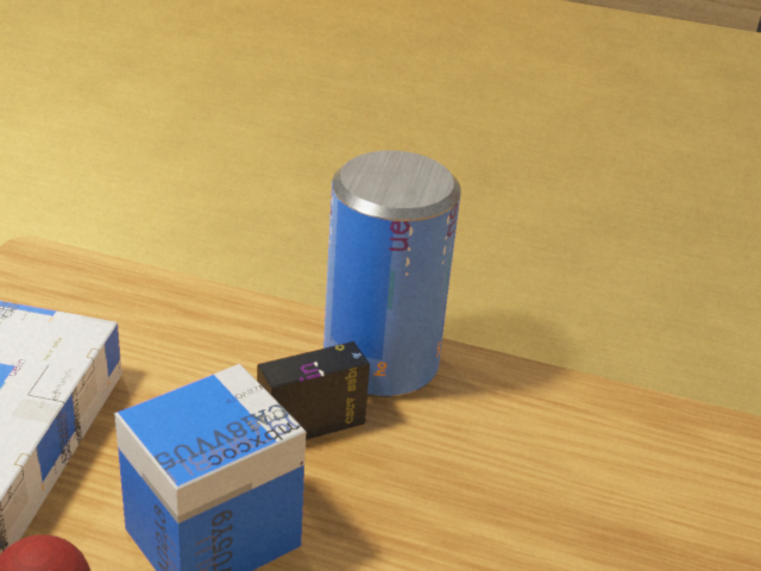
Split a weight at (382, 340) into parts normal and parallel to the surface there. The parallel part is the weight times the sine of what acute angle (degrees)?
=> About 90 degrees
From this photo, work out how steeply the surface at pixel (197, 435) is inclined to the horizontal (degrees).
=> About 0 degrees
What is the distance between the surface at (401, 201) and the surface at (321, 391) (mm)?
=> About 105 mm
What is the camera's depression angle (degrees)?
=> About 35 degrees
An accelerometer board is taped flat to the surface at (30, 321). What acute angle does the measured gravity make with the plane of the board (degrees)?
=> About 90 degrees
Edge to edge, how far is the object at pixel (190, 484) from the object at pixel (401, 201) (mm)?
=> About 85 mm
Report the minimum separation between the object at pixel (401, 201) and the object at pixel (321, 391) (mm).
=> About 5 mm
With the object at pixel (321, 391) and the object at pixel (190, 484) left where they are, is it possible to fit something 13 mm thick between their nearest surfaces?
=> Yes
